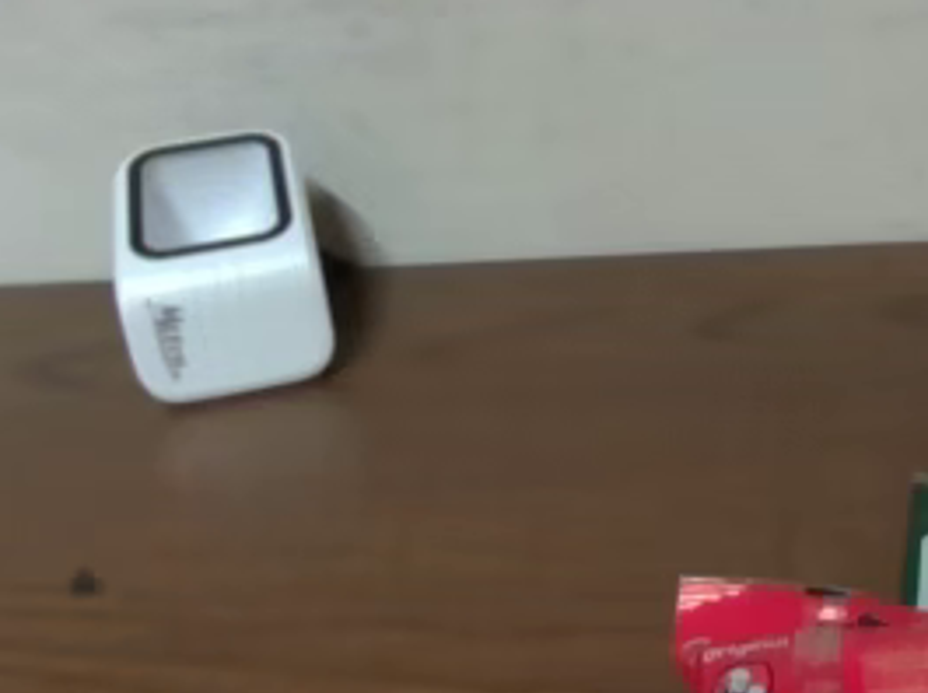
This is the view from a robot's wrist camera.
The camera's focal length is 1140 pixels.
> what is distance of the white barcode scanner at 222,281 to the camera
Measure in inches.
The depth is 18.9 inches.
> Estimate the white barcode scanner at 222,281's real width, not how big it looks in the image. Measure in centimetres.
I'd say 8.5 centimetres.
